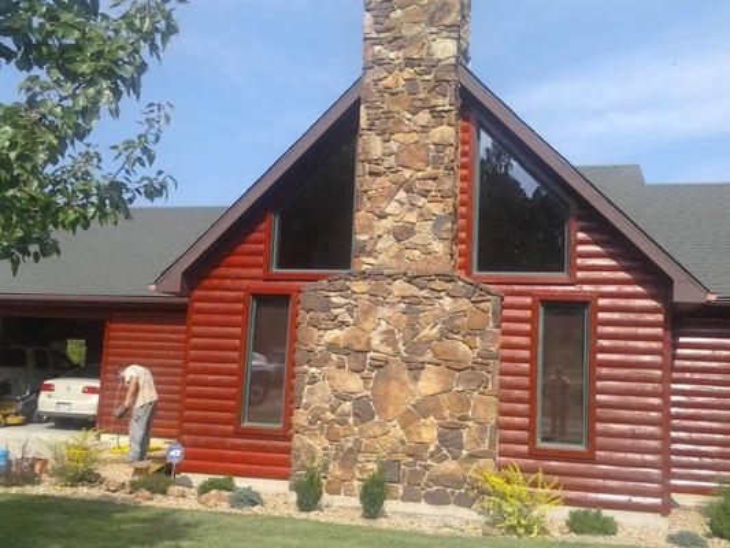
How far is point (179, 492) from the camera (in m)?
10.89
